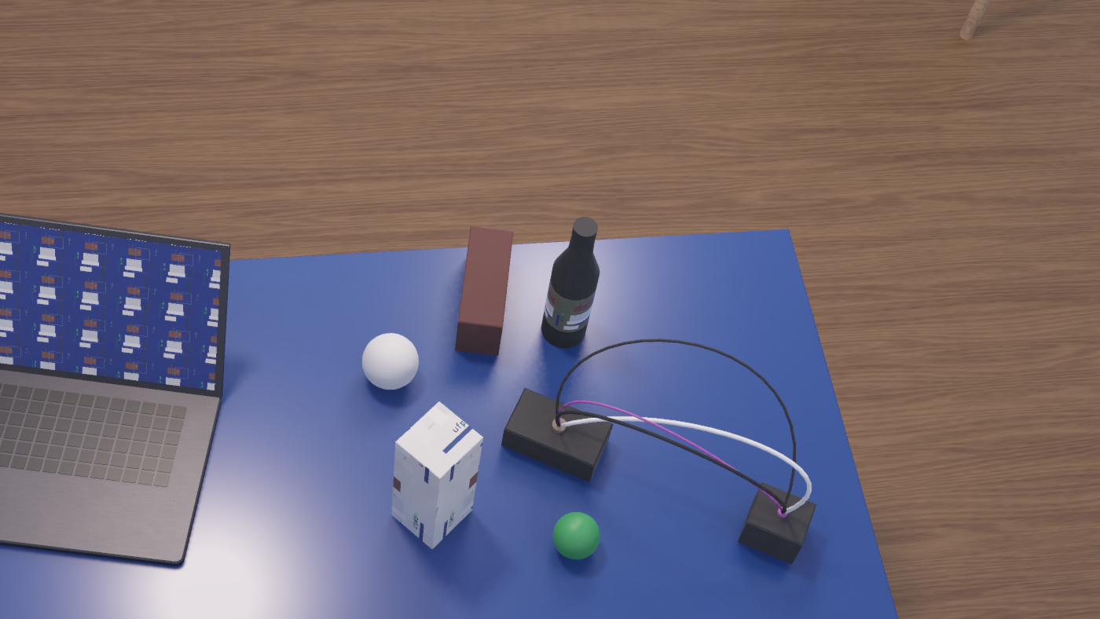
> How far does the camera sit from the block at pixel x=484, y=291?
Looks like 6.5 feet.
> the depth at the bottle at pixel x=572, y=288?
The camera is 6.3 feet from the bottle at pixel x=572, y=288.
> I'd like the distance from the camera to the ball at pixel x=390, y=361.
Its depth is about 6.3 feet.
> What distance is there between the block at pixel x=484, y=291 and the ball at pixel x=390, y=361?
Close to 0.5 feet.
> Please report how much more distance separates the camera from pixel x=545, y=346 than from the box at pixel x=435, y=474.
I'd say 1.1 feet.
> How far is pixel x=189, y=382 away from the bottle at pixel x=572, y=288?
approx 1.6 feet
